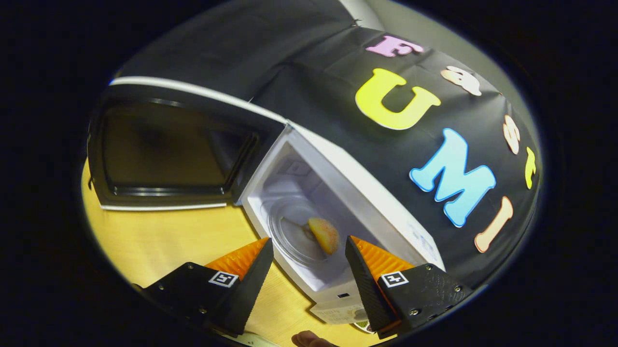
the spot at pixel [214, 245] vs the spot at pixel [393, 143] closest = the spot at pixel [214, 245]
the spot at pixel [347, 86] range from camera = 57.5cm
depth of the spot at pixel [440, 196] = 38.2cm
the spot at pixel [347, 64] depth value = 57.6cm
dist the spot at pixel [196, 265] to the spot at pixel [393, 143] = 60.5cm
camera-to-spot at pixel [196, 265] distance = 6.4cm
